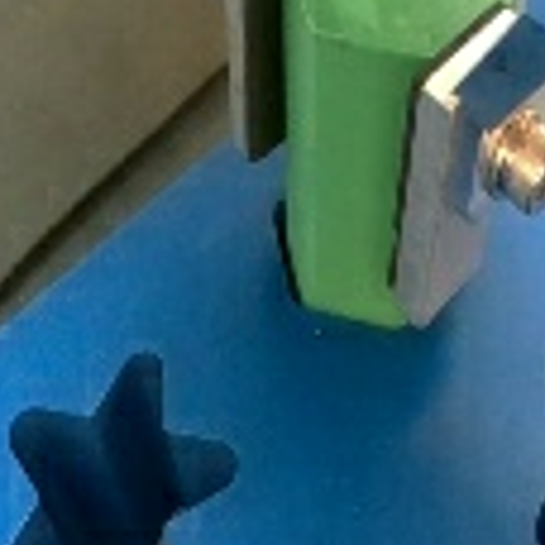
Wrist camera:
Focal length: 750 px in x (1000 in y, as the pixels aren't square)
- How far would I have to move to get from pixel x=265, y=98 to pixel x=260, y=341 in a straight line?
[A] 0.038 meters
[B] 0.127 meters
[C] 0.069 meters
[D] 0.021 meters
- A
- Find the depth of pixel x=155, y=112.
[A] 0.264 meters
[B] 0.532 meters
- A
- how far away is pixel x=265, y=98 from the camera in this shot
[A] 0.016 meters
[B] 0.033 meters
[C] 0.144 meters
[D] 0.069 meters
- C
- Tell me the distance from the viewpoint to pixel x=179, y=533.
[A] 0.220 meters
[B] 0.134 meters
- B
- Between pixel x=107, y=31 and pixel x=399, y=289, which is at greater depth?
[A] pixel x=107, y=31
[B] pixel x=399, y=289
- A
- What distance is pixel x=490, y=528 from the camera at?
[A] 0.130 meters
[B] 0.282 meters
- A
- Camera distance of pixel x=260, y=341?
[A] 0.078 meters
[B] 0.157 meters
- B
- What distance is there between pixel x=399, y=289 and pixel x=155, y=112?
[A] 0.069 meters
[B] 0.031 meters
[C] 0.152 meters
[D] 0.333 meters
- C
